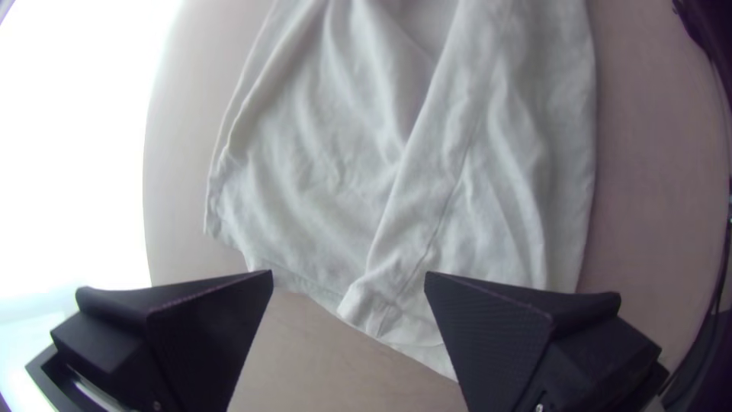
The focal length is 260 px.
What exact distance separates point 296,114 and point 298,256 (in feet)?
0.348

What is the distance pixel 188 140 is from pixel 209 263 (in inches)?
5.75

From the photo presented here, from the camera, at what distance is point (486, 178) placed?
0.418ft

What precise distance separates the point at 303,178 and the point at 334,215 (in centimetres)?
3.5

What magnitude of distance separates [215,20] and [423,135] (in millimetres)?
296

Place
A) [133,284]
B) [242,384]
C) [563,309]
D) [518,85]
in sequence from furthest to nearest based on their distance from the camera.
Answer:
[133,284] > [242,384] > [518,85] > [563,309]

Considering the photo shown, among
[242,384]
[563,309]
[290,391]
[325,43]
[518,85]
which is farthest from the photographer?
[242,384]

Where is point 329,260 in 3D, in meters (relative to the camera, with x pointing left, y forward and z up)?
(0.013, 0.181, -0.034)

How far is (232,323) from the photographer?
0.074 metres

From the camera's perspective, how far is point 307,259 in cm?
19.0

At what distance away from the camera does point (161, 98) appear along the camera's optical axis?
306mm

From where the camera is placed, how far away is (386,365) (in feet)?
0.553

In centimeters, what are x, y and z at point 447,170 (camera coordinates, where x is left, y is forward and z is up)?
(-5.5, 13.8, 2.3)

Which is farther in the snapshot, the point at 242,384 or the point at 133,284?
the point at 133,284

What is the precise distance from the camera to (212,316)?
0.063 meters

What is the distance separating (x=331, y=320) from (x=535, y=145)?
180mm

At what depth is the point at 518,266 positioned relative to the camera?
0.122m

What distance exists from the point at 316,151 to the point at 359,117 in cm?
3.8

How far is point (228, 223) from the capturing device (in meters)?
0.233

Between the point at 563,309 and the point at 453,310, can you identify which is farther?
the point at 453,310

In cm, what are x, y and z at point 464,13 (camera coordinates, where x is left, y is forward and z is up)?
(-7.3, 11.6, 12.2)

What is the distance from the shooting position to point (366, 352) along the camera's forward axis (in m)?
0.176
